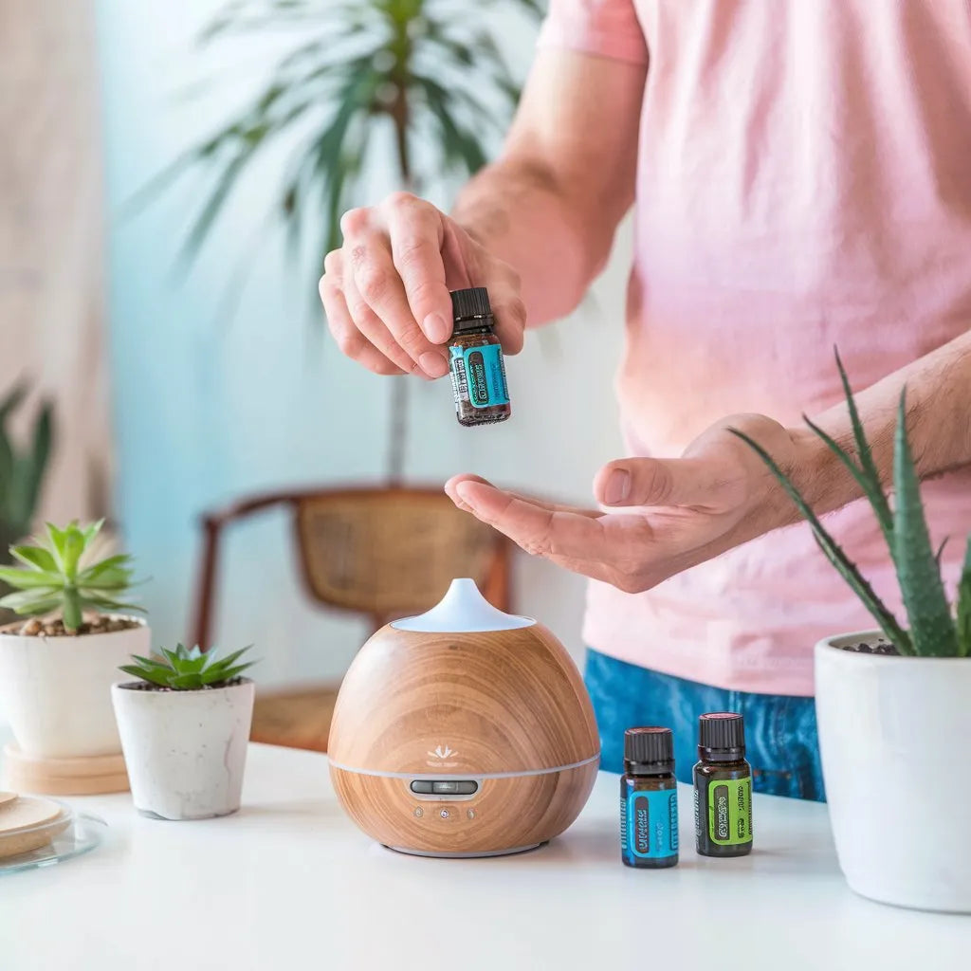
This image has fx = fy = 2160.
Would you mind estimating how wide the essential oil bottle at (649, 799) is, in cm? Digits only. 2.7
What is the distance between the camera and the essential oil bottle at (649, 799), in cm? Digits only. 103.3
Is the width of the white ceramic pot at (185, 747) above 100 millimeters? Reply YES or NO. NO
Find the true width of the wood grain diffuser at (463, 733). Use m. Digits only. 0.133
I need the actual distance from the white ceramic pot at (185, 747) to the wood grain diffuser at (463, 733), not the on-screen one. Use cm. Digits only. 18.3
